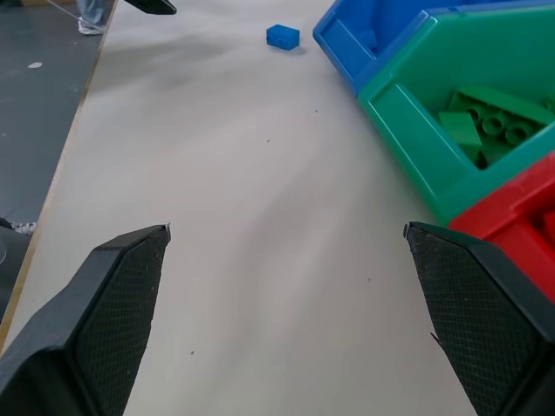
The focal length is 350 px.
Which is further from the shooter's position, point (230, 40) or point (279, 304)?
point (230, 40)

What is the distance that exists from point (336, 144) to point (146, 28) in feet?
1.03

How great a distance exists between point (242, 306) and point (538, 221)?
0.450 ft

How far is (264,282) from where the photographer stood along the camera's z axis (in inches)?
7.00

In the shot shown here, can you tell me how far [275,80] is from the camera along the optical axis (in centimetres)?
32.5

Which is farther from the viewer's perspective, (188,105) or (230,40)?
(230,40)

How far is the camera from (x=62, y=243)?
19.8 cm

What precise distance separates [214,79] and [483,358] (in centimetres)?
31.9

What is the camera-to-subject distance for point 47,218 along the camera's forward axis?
21.0 centimetres

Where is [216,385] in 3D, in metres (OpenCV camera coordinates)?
(-0.025, 0.074, 0.143)

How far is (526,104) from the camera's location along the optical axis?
0.734ft

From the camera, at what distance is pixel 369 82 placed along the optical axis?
0.24 metres

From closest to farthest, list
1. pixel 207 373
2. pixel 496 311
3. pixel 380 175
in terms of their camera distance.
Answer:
1. pixel 496 311
2. pixel 207 373
3. pixel 380 175

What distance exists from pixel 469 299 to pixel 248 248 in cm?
13.3

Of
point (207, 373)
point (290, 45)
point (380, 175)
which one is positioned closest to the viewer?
point (207, 373)

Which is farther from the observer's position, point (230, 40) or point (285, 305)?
point (230, 40)

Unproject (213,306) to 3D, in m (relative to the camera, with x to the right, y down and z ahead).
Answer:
(-0.031, 0.048, 0.169)

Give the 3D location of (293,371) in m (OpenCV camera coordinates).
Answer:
(0.007, 0.070, 0.147)

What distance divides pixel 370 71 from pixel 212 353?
20.7 centimetres

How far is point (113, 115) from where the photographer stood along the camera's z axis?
290 millimetres

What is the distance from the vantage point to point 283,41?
360mm

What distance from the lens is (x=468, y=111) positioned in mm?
236

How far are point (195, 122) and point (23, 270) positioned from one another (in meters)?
0.16
